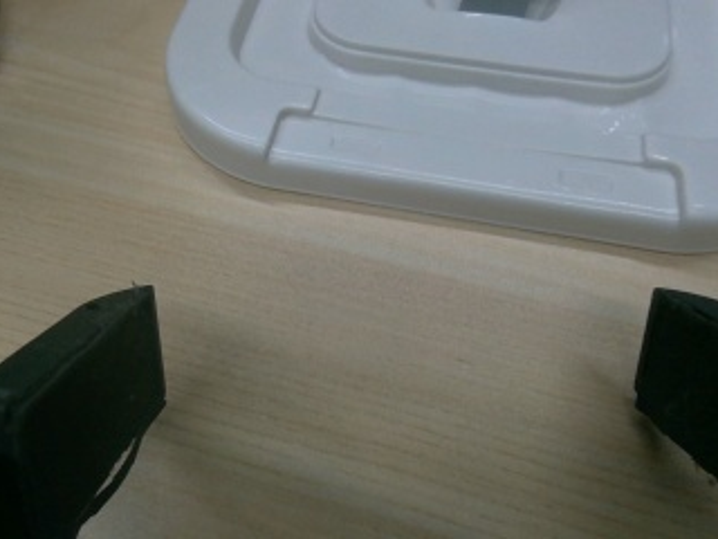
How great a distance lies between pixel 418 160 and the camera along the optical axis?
11.5 centimetres

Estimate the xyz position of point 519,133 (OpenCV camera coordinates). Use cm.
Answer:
(4.2, -3.5, 12.7)

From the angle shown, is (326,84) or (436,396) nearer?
(436,396)

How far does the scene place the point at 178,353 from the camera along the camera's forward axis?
0.349 ft

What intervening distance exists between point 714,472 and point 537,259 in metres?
0.056

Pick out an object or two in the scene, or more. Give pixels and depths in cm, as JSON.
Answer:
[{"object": "white lid", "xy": [505, 124], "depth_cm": 12.9}]

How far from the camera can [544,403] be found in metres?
0.101

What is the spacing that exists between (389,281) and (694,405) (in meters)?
0.062

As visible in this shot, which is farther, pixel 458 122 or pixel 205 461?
pixel 458 122

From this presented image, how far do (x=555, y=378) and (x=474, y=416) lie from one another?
19 mm

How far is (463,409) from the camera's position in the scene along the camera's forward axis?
100 millimetres

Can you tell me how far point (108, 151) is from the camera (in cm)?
13.1

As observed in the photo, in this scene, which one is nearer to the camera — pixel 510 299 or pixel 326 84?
pixel 510 299

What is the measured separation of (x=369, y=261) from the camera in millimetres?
116

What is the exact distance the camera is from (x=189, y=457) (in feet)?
0.317

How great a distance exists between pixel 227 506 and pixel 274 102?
0.092 metres

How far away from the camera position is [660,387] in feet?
0.258

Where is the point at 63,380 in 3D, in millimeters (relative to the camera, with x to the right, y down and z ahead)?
(-35, 13, 58)
